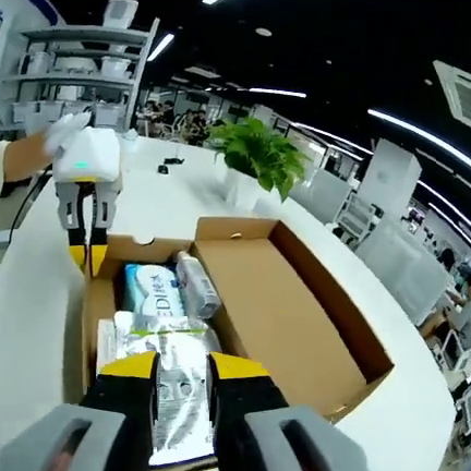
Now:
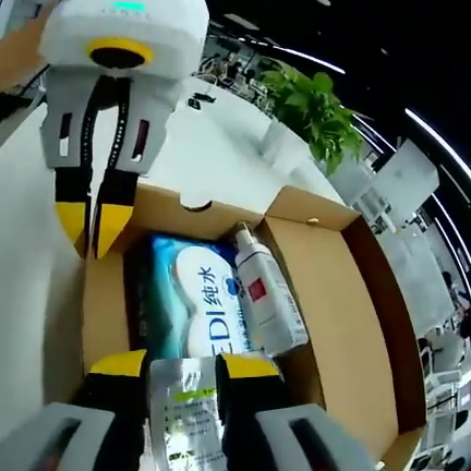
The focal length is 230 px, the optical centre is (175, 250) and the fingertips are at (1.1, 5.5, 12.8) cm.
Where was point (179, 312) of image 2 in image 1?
[139, 297]
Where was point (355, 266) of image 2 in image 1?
[285, 261]
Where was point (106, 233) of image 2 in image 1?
[95, 260]
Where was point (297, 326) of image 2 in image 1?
[207, 294]
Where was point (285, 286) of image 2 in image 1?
[203, 275]
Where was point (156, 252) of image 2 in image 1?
[126, 271]
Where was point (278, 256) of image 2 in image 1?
[202, 262]
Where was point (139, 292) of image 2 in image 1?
[121, 296]
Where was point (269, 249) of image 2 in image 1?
[197, 258]
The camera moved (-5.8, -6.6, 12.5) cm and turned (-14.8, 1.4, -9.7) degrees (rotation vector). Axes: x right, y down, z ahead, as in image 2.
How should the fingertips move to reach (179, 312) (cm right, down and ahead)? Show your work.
Same point in image 1: (139, 297)
Lens distortion: small
Without the rotation = (139, 297) rotated by (14.8, -1.4, 9.7) degrees = (131, 230)
Parallax in y = 230 - 312 = -82 px
Pixels from centre = 230 - 250 = -20 px
Depth = (focal length × move down - pixels from centre × move ahead) / parallax = (230 × (-6.6) - (-20) × 12.5) / (-82) = (-1518 - (-250)) / (-82) = -1268 / (-82) = 15.5 cm
Right of the camera = (x - centre x) × depth / focal length = (179 - 175) × 15.5 / 230 = 0.3 cm
Down from the camera = (y - centre y) × depth / focal length = (312 - 250) × 15.5 / 230 = 4.2 cm
Offset = (right, down, depth) - fingertips = (0.3, 4.2, 15.5) - (1.1, 5.5, 12.8) = (-0.8, -1.3, 2.7) cm
Is that point where the fingertips would close? no
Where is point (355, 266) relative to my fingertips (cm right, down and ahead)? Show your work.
Same point in image 1: (285, 261)
Lens distortion: too large to triangulate
Estimated depth ≈ 22.5 cm
Right of the camera ≈ 22.8 cm
Down from the camera ≈ 2.1 cm
Offset = (right, down, depth) - fingertips = (22.8, 2.1, 22.5) - (1.1, 5.5, 12.8) = (21.7, -3.4, 9.7) cm
Is that point where the fingertips would close? no
